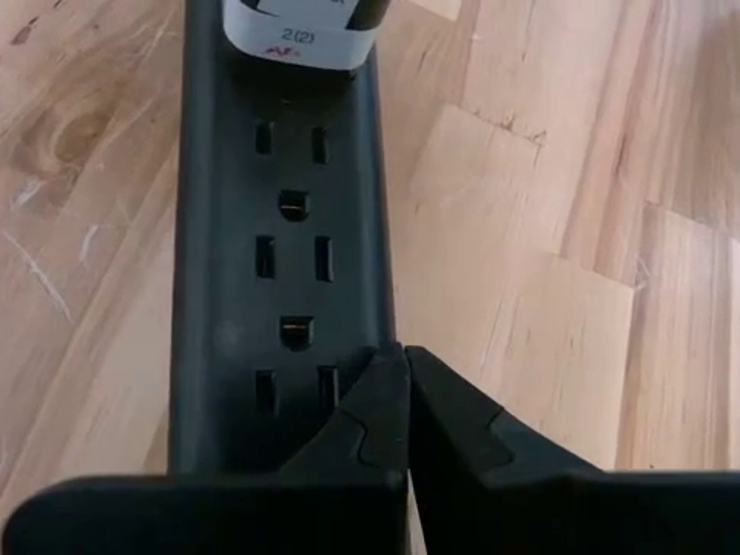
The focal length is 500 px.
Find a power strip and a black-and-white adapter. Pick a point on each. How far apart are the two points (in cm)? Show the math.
Power strip: at (281, 264), depth: about 11.1 cm
Black-and-white adapter: at (301, 28), depth: about 11.4 cm
Offset in the image plane: about 5.4 cm
Depth offset = 11.4 - 11.1 = 0.3 cm
Total distance = sqrt(offset in the image plane^2 + depth offset^2) = sqrt(5.4^2 + 0.3^2) = 5.4 cm
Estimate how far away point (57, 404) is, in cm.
11.9
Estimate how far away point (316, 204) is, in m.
0.118
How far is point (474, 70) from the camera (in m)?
0.178
